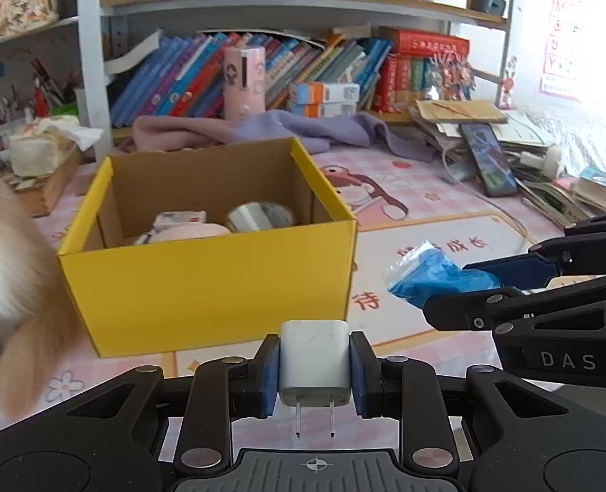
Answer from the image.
(1) Tell me the distance between the camera and the surface at 312,258. Answer in cm.
Solution: 32.1 centimetres
(2) Does the surface at 172,44 lie farther from the camera than the surface at 456,87? Answer yes or no.
Solution: no
(3) What's the z-distance of the surface at 373,293 from the camera, in cm?
Solution: 42.0 centimetres
